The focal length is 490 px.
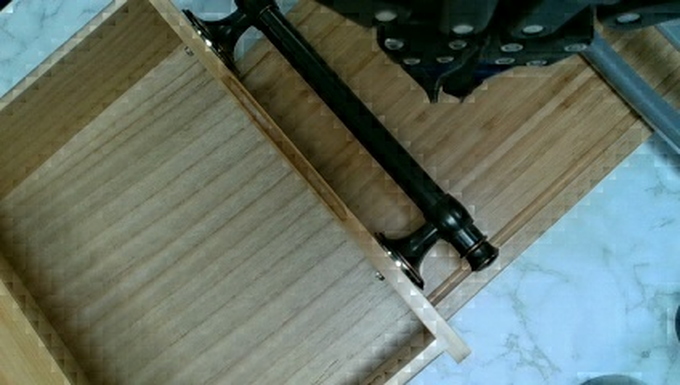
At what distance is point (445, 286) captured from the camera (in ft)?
1.34

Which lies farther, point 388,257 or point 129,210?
point 129,210

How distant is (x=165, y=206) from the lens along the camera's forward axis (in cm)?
44.0

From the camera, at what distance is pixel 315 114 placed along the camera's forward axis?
17.30 inches

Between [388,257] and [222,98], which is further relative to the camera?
[222,98]

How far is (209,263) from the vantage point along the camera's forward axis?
1.413 feet

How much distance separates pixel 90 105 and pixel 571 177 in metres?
0.42

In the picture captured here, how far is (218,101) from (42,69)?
13.8 centimetres

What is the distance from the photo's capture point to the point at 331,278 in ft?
1.37

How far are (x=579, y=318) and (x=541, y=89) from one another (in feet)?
0.63

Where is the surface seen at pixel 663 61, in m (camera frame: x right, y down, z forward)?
(0.259, -0.103, 0.407)

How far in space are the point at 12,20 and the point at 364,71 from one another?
36.3cm

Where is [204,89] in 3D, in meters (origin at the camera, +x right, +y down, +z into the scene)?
(-0.130, -0.089, 0.450)

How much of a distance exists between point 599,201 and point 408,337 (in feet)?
0.64

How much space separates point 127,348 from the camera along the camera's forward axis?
0.43 m

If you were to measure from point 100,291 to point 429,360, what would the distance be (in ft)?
0.97

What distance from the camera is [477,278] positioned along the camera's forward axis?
0.41 meters

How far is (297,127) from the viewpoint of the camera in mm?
440

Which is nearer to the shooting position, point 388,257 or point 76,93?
point 388,257

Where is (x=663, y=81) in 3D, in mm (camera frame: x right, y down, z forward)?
(258, -87, 406)

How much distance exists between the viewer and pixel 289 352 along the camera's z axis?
0.42 meters
